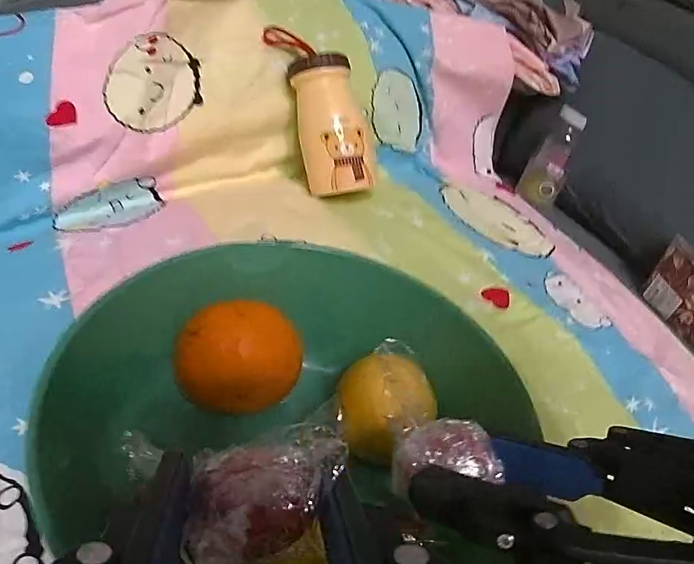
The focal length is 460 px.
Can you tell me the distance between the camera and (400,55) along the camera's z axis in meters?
0.54

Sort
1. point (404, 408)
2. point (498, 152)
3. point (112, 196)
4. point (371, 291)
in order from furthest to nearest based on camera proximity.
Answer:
point (498, 152)
point (112, 196)
point (371, 291)
point (404, 408)

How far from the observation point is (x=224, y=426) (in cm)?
22.4

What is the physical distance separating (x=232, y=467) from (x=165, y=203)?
34.4 cm

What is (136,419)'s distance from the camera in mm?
200

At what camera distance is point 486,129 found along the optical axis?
25.28 inches

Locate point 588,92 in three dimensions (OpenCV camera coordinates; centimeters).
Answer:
(39.7, -31.1, 62.4)

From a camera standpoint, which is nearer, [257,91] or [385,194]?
[257,91]

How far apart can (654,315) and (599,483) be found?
0.50m

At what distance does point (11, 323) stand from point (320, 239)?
25.0 centimetres

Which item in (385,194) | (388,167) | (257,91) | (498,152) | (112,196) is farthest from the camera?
(498,152)

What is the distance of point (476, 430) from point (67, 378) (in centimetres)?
15.7

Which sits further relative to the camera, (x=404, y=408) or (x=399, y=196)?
(x=399, y=196)

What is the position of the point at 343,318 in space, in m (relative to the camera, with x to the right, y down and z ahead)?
(-0.002, 0.020, 0.255)

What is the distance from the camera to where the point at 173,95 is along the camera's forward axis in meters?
0.37

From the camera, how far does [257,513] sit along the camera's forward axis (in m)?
0.10

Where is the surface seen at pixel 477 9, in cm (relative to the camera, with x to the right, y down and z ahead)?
(20.5, -39.6, 56.7)

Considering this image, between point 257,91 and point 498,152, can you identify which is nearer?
point 257,91

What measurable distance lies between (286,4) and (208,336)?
412 millimetres

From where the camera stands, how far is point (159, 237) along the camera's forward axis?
1.134 feet

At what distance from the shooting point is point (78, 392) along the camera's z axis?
16.1cm

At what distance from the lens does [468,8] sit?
56.3cm

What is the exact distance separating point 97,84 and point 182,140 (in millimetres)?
96
